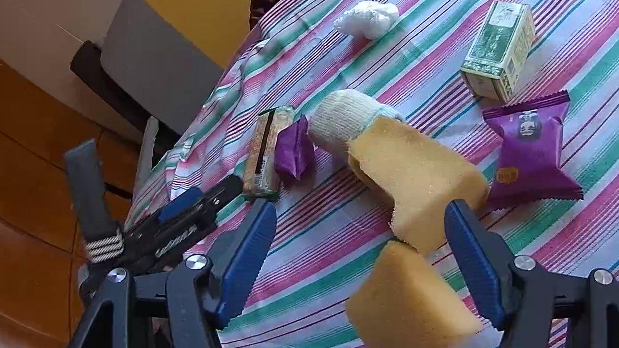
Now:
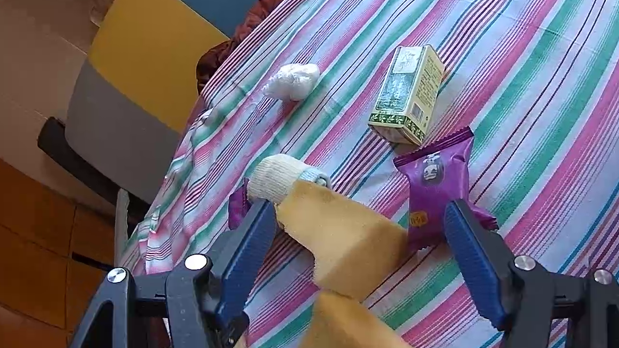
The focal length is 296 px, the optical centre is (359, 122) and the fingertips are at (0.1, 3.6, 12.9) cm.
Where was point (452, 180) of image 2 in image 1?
[550, 139]
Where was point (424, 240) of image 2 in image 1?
[503, 200]
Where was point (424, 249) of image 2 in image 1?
[499, 210]
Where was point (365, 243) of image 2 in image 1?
[452, 191]
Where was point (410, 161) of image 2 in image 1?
[502, 114]
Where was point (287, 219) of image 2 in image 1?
[363, 155]
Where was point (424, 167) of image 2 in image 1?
[520, 122]
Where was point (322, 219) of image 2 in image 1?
[407, 160]
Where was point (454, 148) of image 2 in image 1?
[549, 110]
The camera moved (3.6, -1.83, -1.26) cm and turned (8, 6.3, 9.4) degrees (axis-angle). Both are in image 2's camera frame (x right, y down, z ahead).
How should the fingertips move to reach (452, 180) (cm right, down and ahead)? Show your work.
In image 1: (550, 139)
Lens distortion: too large to triangulate
Depth ≈ 15.3 cm
Right of the camera ≈ 5.0 cm
Down from the camera ≈ 3.2 cm
From the fingertips = (right, down, depth) − fingertips = (5.0, 3.2, 15.3) − (0.1, 3.6, 12.9) = (4.9, -0.4, 2.4) cm
Is that point where the fingertips would close? no
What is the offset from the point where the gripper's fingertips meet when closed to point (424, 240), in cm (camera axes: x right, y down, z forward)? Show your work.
In image 1: (503, 200)
Lens distortion: too large to triangulate
Depth ≈ 16.1 cm
Right of the camera ≈ 3.8 cm
Down from the camera ≈ 6.9 cm
From the fingertips = (right, down, depth) − fingertips = (3.8, 6.9, 16.1) − (0.1, 3.6, 12.9) = (3.7, 3.3, 3.2) cm
Is that point where the fingertips would close? no
